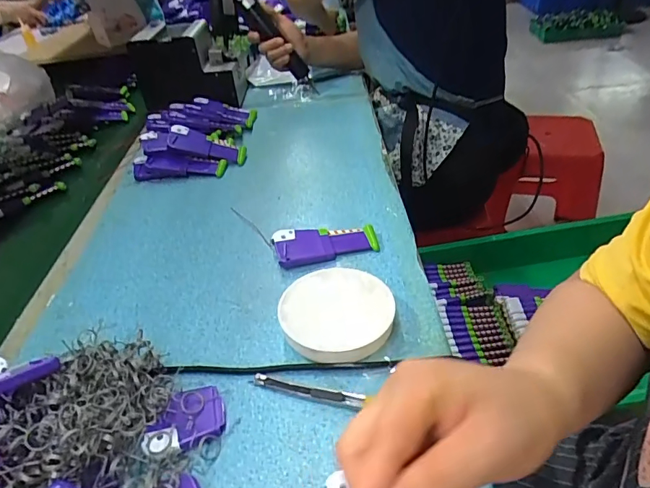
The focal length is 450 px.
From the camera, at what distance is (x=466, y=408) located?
0.208 m

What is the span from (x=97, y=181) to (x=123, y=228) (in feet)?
0.510

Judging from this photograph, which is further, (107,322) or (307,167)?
(307,167)

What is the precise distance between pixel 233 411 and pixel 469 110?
26.35 inches

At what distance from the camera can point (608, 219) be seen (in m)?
0.864

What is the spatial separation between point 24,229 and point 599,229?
3.253 feet

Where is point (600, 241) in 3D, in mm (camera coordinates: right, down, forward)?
(538, -5, 883)

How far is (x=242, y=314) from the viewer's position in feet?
1.519

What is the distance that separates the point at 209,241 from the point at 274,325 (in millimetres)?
176

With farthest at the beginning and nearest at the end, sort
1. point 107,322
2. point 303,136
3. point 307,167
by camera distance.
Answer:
point 303,136 > point 307,167 > point 107,322

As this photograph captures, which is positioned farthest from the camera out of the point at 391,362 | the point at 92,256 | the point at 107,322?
the point at 92,256

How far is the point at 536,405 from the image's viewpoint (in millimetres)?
217

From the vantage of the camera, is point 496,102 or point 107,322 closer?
point 107,322

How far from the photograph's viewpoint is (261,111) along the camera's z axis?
86.9 centimetres

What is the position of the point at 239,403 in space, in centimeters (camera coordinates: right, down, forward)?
(-7.3, 13.6, 38.5)

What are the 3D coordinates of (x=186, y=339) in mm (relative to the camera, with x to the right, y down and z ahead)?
(-136, 94, 446)

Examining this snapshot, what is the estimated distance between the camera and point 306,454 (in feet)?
1.137

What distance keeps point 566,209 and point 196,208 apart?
1.469m

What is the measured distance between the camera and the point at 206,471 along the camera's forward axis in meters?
0.342

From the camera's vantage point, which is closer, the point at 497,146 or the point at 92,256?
the point at 92,256

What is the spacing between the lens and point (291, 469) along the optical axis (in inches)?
13.37

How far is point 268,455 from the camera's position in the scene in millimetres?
349

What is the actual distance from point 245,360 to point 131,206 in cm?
33.1
